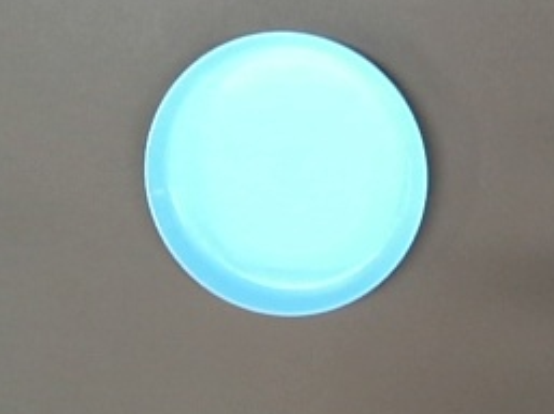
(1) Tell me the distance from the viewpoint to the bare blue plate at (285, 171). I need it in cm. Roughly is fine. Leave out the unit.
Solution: 56
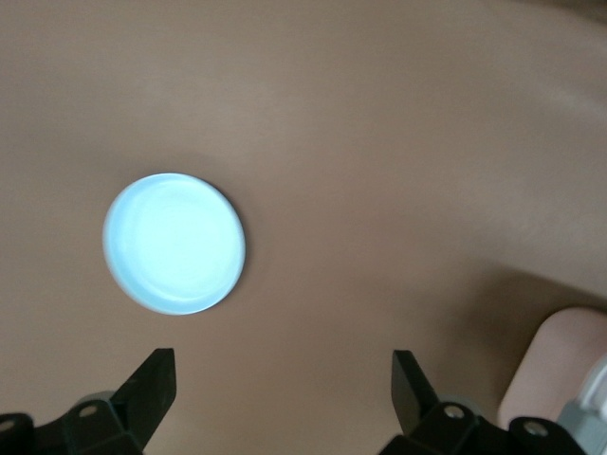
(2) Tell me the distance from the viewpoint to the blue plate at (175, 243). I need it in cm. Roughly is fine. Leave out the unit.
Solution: 48
